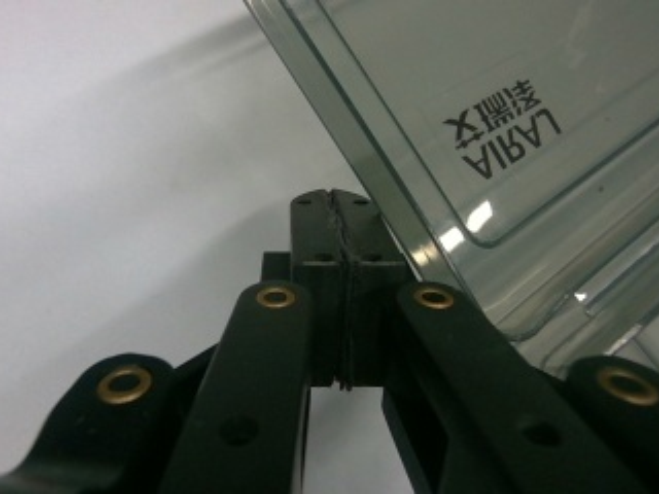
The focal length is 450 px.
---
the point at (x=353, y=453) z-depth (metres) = 0.10
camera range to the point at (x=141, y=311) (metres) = 0.10
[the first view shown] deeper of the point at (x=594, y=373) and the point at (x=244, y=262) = point at (x=244, y=262)
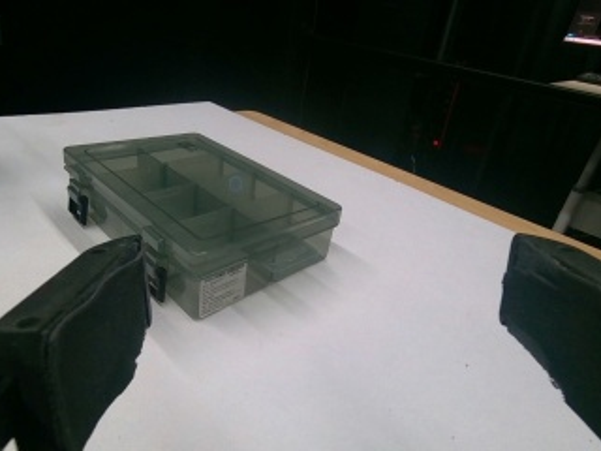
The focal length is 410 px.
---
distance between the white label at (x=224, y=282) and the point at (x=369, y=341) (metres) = 0.10
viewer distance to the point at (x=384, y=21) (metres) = 1.51
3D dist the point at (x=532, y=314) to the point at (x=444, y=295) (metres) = 0.23
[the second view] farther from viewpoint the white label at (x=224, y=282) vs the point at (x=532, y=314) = white label at (x=224, y=282)
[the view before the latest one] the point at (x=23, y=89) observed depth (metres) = 0.12
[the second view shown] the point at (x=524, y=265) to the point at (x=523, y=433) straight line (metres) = 0.17
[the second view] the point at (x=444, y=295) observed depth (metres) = 0.31
